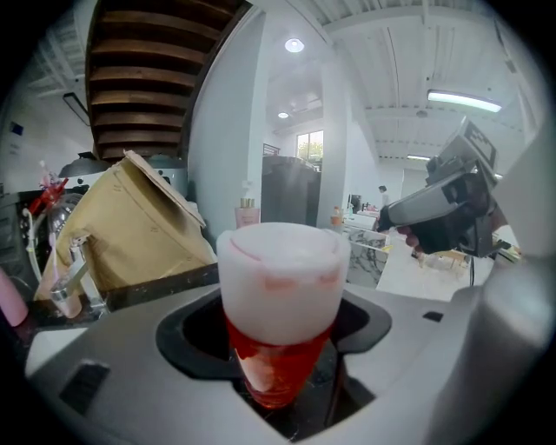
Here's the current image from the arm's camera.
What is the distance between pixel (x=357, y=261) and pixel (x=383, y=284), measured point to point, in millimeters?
approx 1390 mm
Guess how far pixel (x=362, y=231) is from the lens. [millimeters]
About 1062 mm from the camera.
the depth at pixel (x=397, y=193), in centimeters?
355.9 cm from the camera.
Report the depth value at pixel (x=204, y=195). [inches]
Maybe 48.6 in.
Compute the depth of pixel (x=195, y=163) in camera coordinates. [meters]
Estimated at 1.451 m.
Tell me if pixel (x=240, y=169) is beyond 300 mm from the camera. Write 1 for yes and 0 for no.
1
